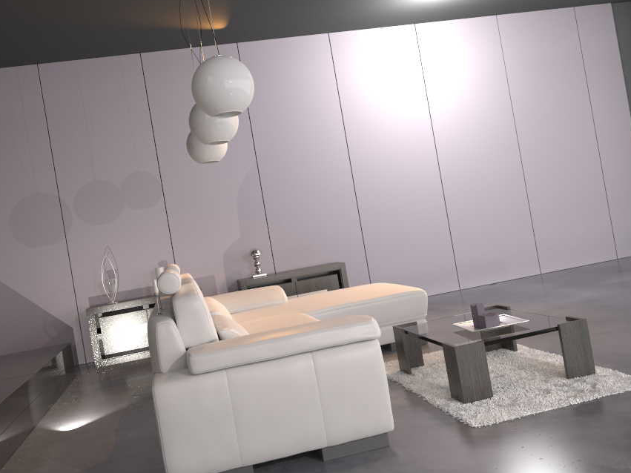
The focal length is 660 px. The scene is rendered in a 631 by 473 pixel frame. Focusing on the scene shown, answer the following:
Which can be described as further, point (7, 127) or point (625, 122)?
point (625, 122)

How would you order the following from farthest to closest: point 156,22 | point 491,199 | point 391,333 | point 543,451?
point 491,199, point 156,22, point 391,333, point 543,451

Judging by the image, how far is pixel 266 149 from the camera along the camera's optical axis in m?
6.89

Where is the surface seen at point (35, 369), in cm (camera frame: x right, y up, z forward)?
(-192, -91, 451)

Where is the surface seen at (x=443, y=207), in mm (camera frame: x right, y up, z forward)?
(1412, 325, 7283)

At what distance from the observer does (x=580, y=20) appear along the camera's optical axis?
7693mm

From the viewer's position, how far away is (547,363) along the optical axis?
357 cm

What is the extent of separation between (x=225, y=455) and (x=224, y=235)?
171 inches

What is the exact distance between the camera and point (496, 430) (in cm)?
271

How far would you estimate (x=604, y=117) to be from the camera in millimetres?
7725

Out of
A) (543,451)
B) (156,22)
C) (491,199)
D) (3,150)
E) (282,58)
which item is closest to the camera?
(543,451)

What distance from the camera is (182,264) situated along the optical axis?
21.9ft

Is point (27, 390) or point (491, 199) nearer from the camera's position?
point (27, 390)

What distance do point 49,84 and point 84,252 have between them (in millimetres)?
1705

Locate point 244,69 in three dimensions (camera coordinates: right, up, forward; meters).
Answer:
(-0.34, 0.81, 3.15)

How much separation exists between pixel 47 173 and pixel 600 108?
20.3 feet

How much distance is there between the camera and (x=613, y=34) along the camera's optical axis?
25.5 ft

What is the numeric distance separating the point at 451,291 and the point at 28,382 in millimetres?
4583

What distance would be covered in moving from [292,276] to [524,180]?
2989 millimetres

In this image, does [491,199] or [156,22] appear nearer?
[156,22]

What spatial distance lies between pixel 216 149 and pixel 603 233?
16.5 ft

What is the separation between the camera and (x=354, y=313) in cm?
454

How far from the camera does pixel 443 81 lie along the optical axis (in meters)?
7.32
